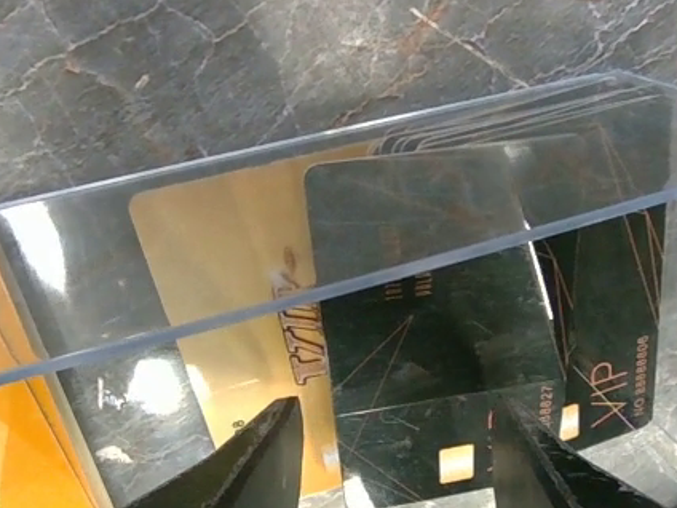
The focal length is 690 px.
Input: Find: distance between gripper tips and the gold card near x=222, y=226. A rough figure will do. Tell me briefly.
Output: The straight-line distance between the gripper tips and the gold card near x=222, y=226 is 2 in.
